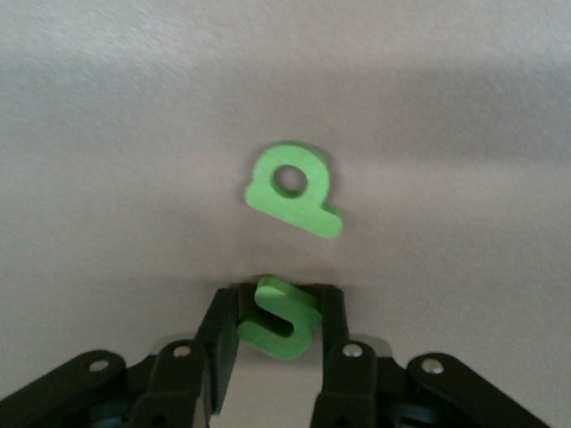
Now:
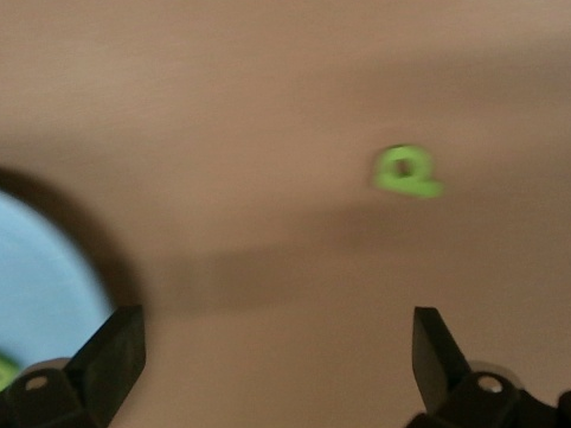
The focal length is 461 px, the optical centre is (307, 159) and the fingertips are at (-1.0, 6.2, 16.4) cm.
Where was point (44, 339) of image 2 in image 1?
out of view
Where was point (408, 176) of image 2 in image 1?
[295, 195]
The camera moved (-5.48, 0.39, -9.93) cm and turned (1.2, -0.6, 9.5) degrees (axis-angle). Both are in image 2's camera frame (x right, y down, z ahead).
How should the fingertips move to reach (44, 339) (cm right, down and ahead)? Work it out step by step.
In image 1: out of view, so can't triangulate
Depth ≈ 26.9 cm
Right of the camera ≈ -15.5 cm
Down from the camera ≈ 10.7 cm
From the fingertips = (right, down, depth) − fingertips = (-15.5, 10.7, 26.9) − (-1.0, 6.2, 16.4) = (-14.5, 4.5, 10.5) cm
If I closed now, would that point be between the fingertips? no
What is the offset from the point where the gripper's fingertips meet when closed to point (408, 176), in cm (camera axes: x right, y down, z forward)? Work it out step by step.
In image 1: (295, 195)
Lens distortion: small
With the camera's turn undone = (295, 195) rotated by (-1.2, 0.6, -9.5) degrees = (307, 206)
Disparity in x = 307 − 408 = -101 px
Pixels from centre = 307 − 307 = 0 px
Depth = (focal length × move right − pixels from centre × move ahead) ÷ disparity = (461 × (-5.48) − 0 × (-9.93)) ÷ (-101) = (-2526.28 − 0) ÷ (-101) = -2526.28 ÷ (-101) = 25.0 cm
Right of the camera = (x − centre x) × depth ÷ focal length = (408 − 307) × 25.0 ÷ 461 = 5.5 cm
Down from the camera = (y − centre y) × depth ÷ focal length = (176 − 159) × 25.0 ÷ 461 = 0.9 cm
From the fingertips = (right, down, depth) − fingertips = (5.5, 0.9, 25.0) − (-1.0, 6.2, 16.4) = (6.5, -5.3, 8.6) cm
If I closed now, would that point be between the fingertips? no
